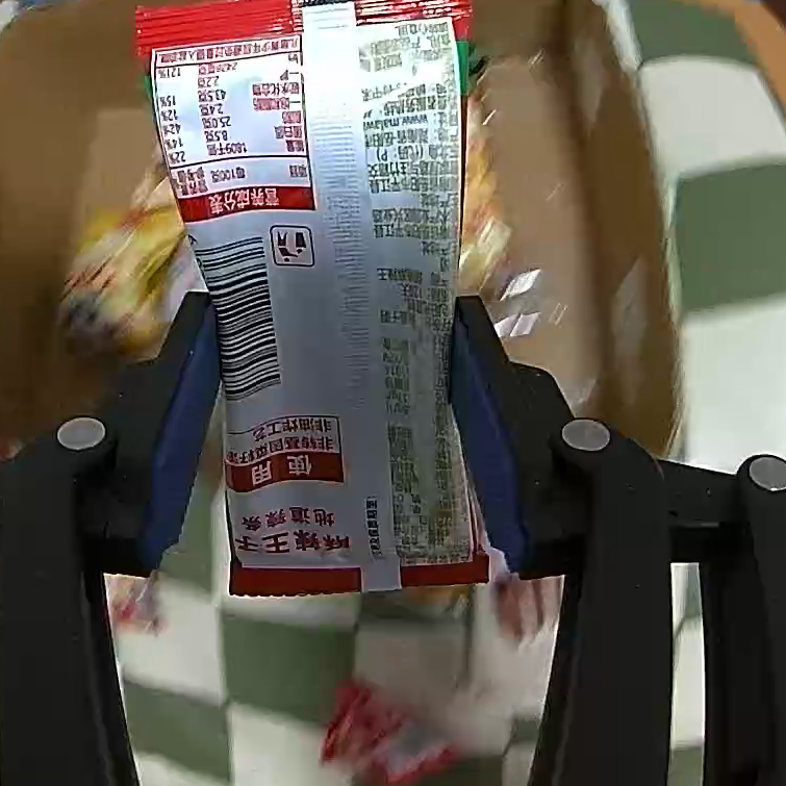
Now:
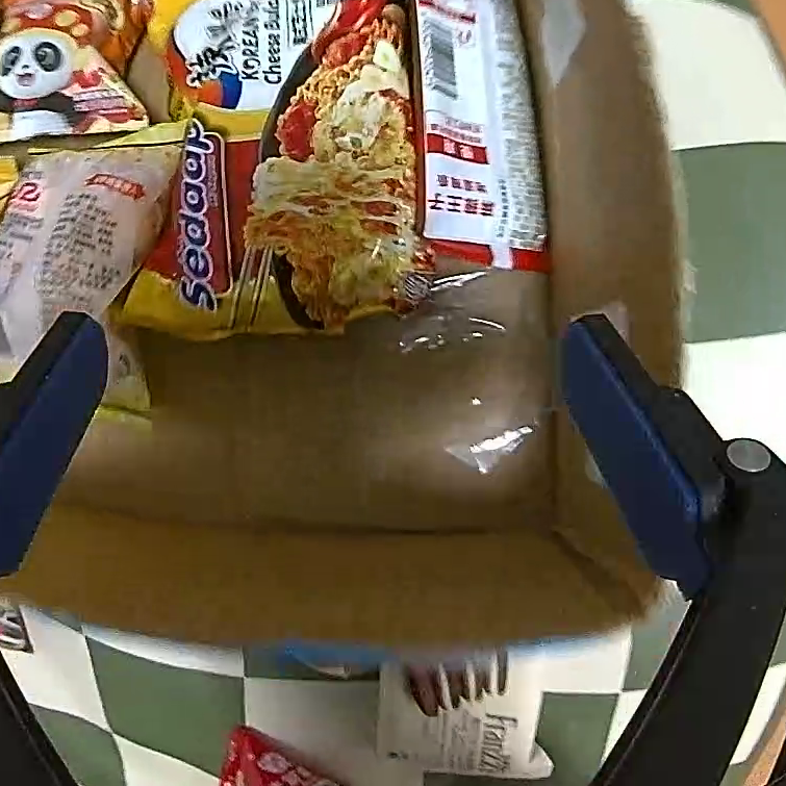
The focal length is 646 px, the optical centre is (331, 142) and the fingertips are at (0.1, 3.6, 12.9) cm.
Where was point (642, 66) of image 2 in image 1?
[639, 118]
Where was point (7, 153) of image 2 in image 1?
[174, 209]
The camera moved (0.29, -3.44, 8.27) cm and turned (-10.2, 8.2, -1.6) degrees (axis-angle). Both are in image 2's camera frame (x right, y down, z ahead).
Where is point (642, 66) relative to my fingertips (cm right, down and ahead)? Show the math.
In image 1: (639, 118)
Lens distortion: significant, but it mostly cancels in the depth
Without the rotation = (639, 118) rotated by (10.2, -8.2, 1.6) degrees = (539, 12)
Disparity in x = 539 - 642 = -103 px
Pixels from centre = 539 - 331 = 208 px
Depth = (focal length · move right - pixels from centre · move ahead) / disparity = (646 · 0.29 - 208 · 8.27) / (-103) = (187.34 - 1720.16) / (-103) = -1532.82 / (-103) = 14.9 cm
Right of the camera ≈ 7.9 cm
Down from the camera ≈ -1.9 cm
Offset = (right, down, depth) - fingertips = (7.9, -1.9, 14.9) - (0.1, 3.6, 12.9) = (7.8, -5.5, 2.0) cm
Between the fingers? no
